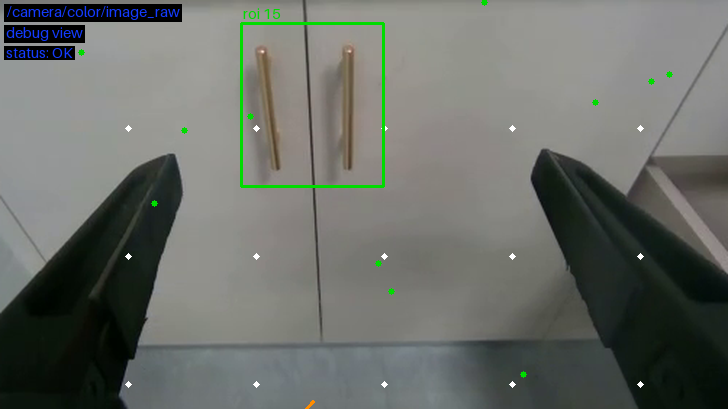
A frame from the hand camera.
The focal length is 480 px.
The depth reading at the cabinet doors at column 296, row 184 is 60 centimetres.
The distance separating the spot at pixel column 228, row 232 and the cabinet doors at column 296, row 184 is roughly 14 centimetres.
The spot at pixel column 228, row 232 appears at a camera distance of 66 centimetres.
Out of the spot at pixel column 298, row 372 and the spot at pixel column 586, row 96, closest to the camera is the spot at pixel column 586, row 96.
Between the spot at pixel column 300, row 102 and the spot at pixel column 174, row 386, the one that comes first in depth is the spot at pixel column 300, row 102.
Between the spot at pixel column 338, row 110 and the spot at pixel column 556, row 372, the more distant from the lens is the spot at pixel column 556, row 372.
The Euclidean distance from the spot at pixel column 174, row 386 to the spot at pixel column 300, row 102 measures 73 centimetres.
